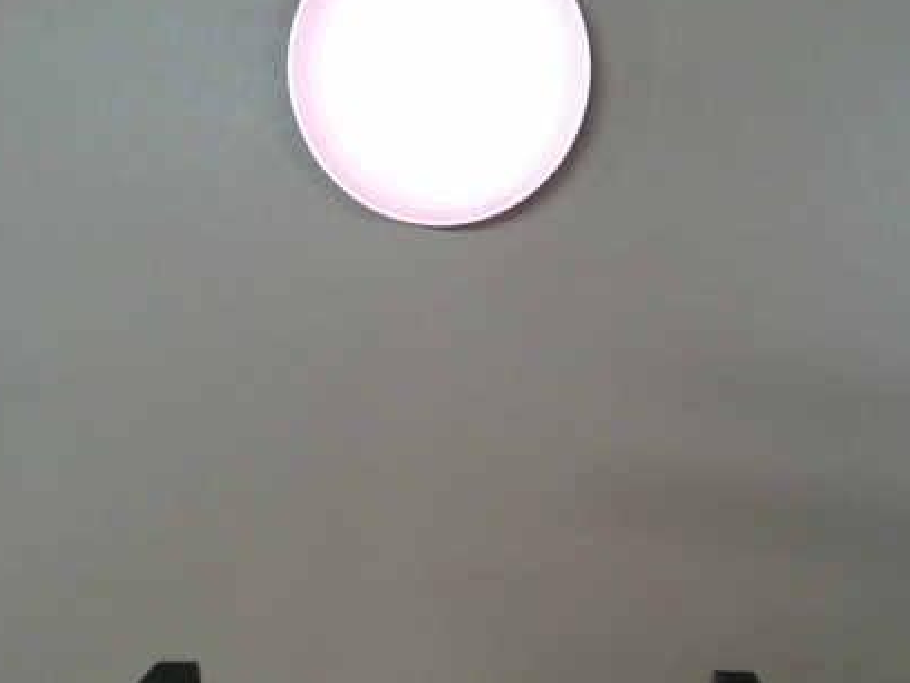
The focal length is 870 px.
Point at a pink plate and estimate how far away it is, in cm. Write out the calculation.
Pixel: (438, 65)
Endpoints: (288, 66), (589, 66)
Apparent size = 589 - 288 = 301 px
True size: about 19.8 cm
Depth = focal length * true size / apparent size = 870 * 19.8 / 301 = 57.2 cm
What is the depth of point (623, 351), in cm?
61.7
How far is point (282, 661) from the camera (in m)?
0.68
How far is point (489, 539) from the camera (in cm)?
64.9
